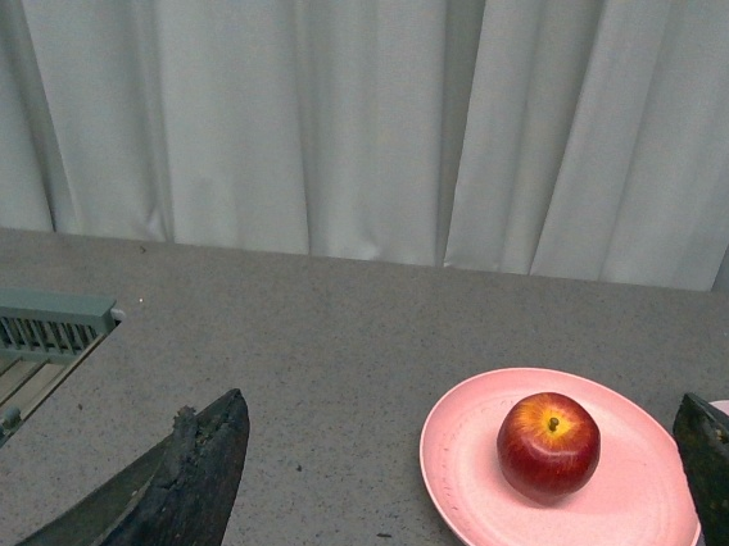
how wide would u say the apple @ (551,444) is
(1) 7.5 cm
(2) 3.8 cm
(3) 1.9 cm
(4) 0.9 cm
1
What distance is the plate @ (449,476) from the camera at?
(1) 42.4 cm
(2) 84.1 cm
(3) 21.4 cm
1
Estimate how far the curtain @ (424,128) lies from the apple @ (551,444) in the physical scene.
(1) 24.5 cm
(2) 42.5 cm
2
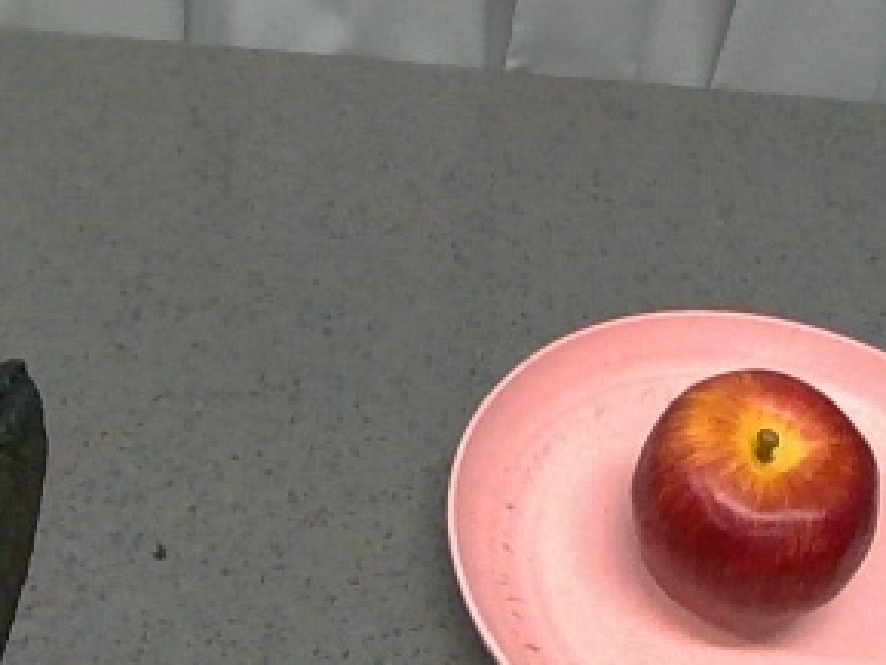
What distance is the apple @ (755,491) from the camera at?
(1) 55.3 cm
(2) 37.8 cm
2
